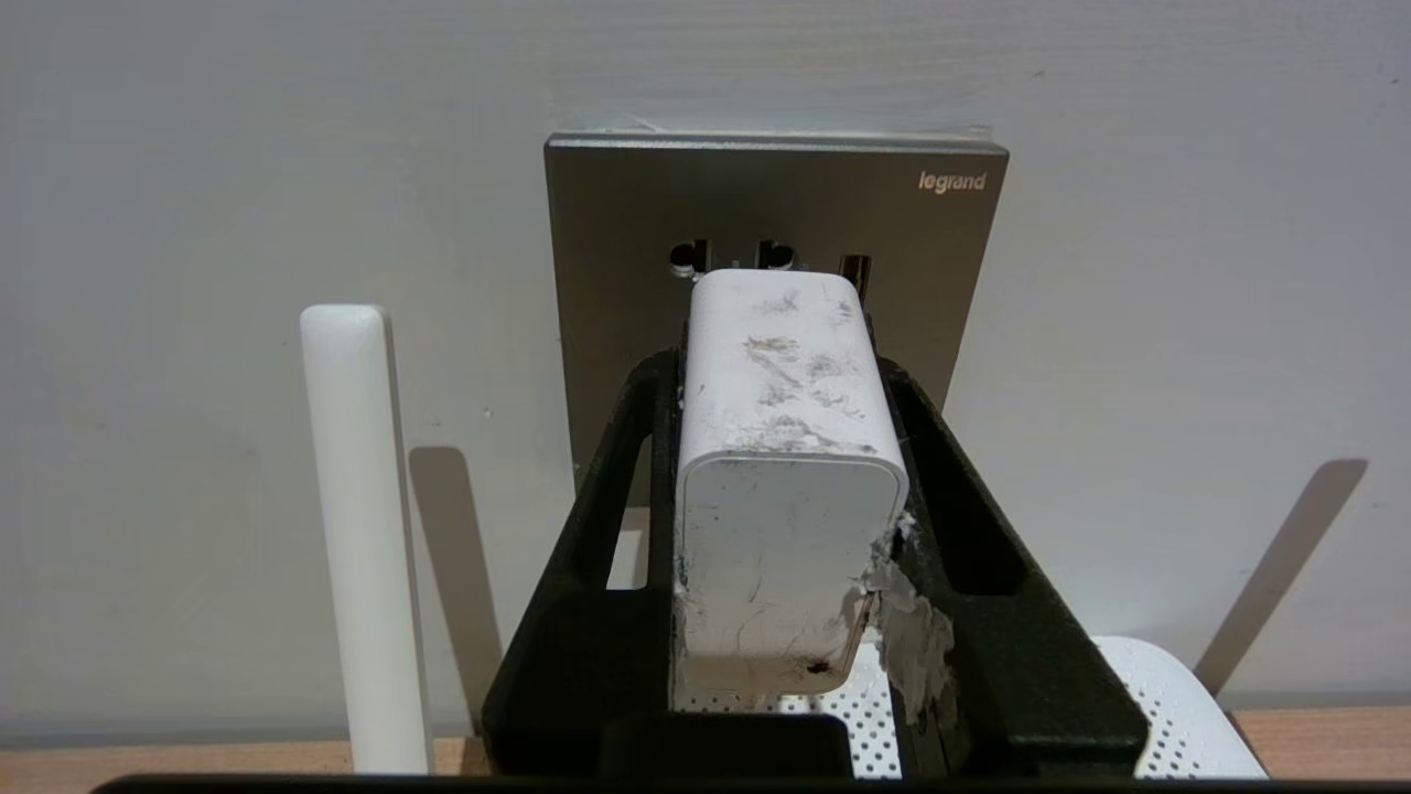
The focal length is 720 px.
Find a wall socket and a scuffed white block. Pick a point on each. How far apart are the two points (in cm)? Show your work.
Wall socket: at (674, 205), depth ≈ 13.3 cm
Scuffed white block: at (790, 475), depth ≈ 9.5 cm
Difference in the image plane ≈ 4.9 cm
Depth difference = 13.3 − 9.5 = 3.8 cm
Distance = √(difference in the image plane² + depth difference²) = √(4.9² + 3.8²) = 6.2 cm
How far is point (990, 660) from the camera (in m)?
0.072
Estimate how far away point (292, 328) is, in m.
0.151
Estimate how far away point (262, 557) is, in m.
0.183
